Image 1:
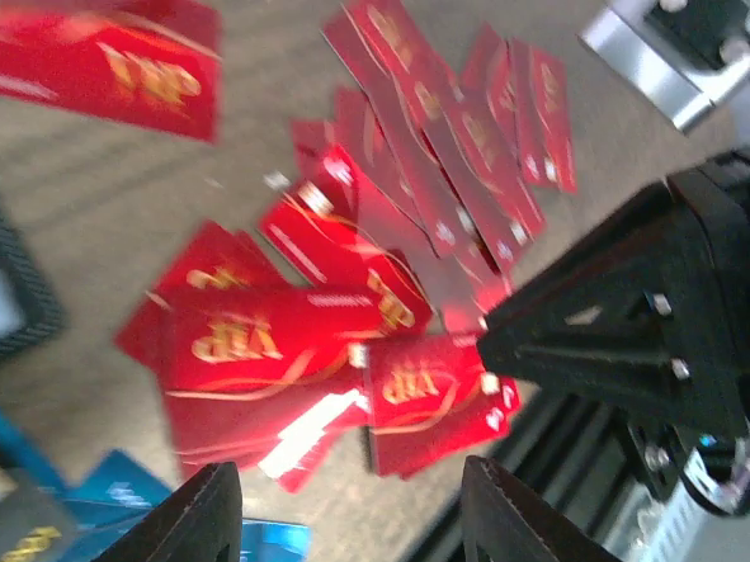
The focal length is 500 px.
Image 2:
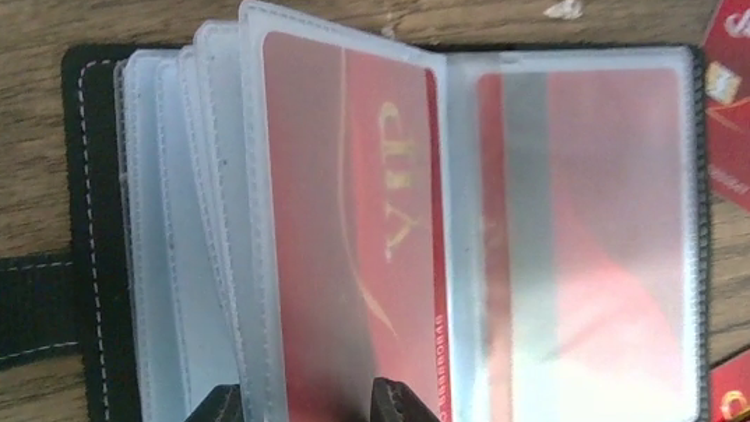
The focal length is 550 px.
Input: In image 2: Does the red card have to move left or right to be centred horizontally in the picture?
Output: left
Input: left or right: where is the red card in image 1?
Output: right
